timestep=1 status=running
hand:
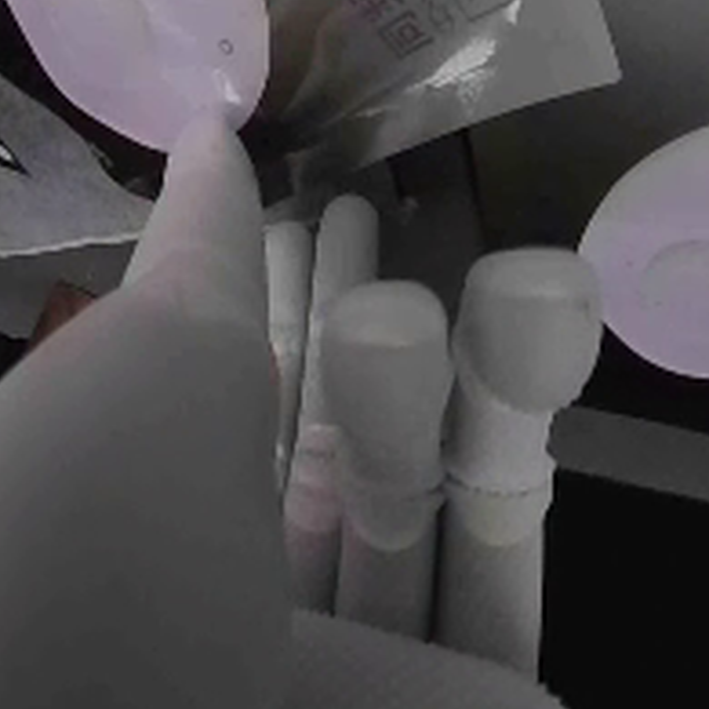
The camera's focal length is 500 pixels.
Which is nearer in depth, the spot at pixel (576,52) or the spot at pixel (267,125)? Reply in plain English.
Should be the spot at pixel (576,52).
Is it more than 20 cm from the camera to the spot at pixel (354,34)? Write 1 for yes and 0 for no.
0
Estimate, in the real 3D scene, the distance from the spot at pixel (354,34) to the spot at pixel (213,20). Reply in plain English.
Straight line: 3.3 cm.
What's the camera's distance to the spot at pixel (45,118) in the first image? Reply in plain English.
Somewhere near 15.3 cm.
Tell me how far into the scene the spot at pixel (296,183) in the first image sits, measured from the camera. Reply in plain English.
I'd say 15.2 cm.
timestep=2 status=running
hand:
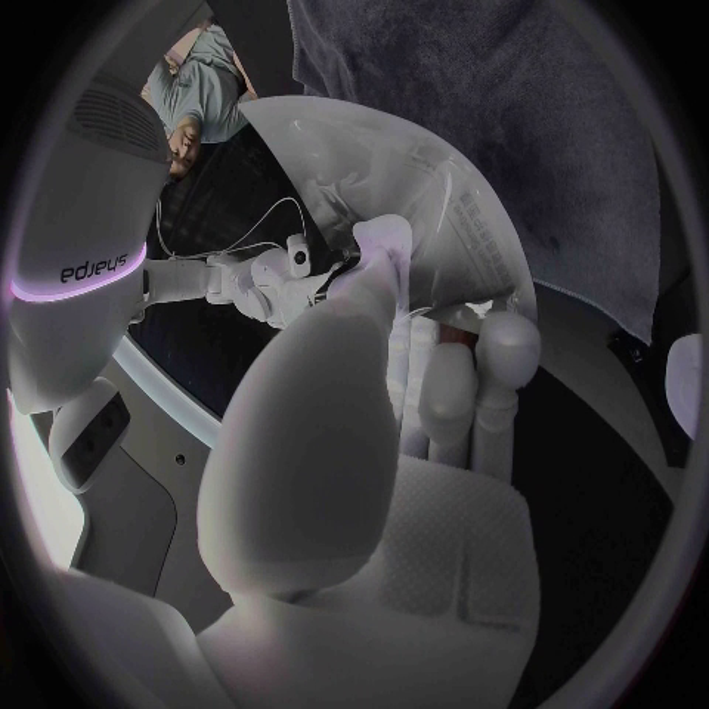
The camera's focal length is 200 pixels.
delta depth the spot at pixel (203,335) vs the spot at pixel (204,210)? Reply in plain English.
Close to 25.2 cm.
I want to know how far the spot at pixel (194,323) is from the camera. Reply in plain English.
Close to 115.2 cm.
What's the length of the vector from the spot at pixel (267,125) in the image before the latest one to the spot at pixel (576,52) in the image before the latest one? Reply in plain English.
7.9 cm
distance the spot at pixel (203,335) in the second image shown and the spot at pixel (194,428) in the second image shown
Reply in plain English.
About 68.0 cm, straight-line.
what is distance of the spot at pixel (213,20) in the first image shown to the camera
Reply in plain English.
Approximately 10.3 cm.
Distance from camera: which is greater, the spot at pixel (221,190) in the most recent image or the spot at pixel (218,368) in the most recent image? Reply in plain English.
That would be the spot at pixel (218,368) in the most recent image.
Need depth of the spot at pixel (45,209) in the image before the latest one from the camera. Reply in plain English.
About 21.7 cm from the camera.
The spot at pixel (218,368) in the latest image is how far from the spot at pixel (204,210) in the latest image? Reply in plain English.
91.8 cm or so.
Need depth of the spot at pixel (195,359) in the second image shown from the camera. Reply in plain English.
126.2 cm, roughly.
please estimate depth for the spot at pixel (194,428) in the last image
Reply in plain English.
Depth: 131.4 cm.
